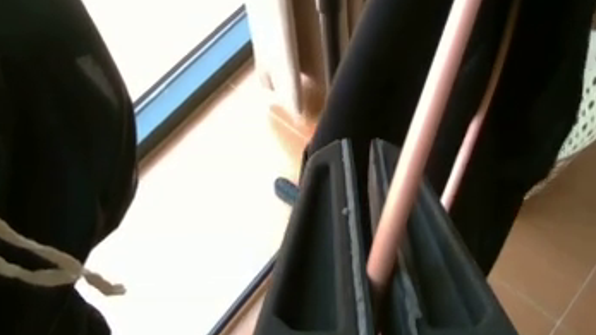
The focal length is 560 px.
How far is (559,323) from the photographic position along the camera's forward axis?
1.141 m

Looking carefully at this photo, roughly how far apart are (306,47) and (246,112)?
28.5cm

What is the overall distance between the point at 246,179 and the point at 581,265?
79.1 cm

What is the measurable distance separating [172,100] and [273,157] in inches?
11.90

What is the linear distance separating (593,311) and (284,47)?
2.848ft

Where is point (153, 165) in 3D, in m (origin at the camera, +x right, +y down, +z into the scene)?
(-0.359, -0.003, 1.415)

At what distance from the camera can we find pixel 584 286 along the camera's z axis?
3.847 feet

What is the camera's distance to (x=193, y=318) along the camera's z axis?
122.2cm

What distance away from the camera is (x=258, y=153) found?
4.584 ft

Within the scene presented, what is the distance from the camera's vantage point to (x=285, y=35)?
3.835 feet

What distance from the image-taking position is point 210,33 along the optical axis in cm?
150.8

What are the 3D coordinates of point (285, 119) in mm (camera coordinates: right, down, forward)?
(-29, -122, 1437)

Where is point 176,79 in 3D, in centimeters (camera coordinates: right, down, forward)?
(-31.4, -22.6, 146.8)

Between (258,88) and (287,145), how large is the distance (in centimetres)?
19.3

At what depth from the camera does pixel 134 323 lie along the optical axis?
4.058 ft

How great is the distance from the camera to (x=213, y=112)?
147.0cm

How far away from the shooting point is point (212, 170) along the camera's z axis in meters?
1.388

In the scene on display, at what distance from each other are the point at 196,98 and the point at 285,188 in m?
0.357
